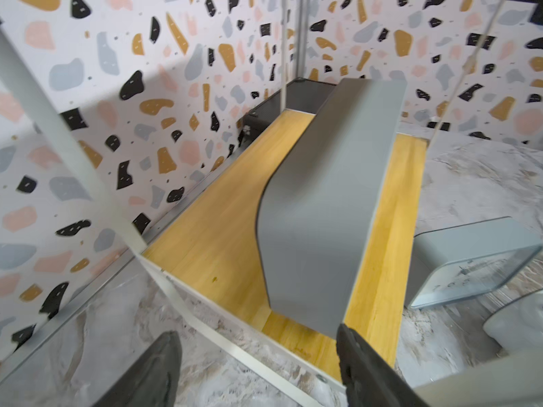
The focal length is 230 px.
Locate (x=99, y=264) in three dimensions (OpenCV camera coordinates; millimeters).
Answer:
(-285, 95, 359)

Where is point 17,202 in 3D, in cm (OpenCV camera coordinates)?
(-29.0, -0.1, 24.4)

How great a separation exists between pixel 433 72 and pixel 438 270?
1.893ft

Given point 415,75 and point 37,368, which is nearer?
point 37,368

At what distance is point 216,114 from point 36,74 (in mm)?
298

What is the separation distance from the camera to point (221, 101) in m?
0.502

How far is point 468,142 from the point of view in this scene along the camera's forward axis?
1.958ft

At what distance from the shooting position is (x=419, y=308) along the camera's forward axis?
1.047 ft

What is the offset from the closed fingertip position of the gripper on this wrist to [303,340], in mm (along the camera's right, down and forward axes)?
(25, 28, 52)

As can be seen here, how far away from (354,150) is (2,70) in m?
0.150

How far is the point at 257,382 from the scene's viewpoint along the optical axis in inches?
10.18

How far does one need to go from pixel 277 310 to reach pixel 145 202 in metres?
0.361

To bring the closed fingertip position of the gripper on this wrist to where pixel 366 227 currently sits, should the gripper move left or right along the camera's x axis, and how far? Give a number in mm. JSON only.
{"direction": "right", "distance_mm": 37}

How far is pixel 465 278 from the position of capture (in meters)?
0.306

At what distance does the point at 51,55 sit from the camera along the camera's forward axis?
0.240m

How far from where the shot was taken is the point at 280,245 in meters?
0.093

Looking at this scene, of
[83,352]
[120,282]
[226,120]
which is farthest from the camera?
[226,120]

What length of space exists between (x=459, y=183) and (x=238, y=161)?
481 millimetres

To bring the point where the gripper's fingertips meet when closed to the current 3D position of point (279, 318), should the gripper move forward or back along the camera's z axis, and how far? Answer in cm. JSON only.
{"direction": "forward", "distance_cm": 6.0}

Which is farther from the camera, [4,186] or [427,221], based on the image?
[427,221]

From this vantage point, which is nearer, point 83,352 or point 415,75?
point 83,352

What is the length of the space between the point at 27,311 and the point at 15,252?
87mm

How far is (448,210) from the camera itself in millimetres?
446

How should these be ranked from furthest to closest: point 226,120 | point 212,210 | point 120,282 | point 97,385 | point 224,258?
point 226,120 > point 120,282 > point 97,385 > point 212,210 > point 224,258

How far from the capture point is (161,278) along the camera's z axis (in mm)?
219

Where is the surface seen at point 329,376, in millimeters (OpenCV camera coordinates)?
(33, 94, 131)

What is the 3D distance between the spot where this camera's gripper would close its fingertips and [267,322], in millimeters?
62
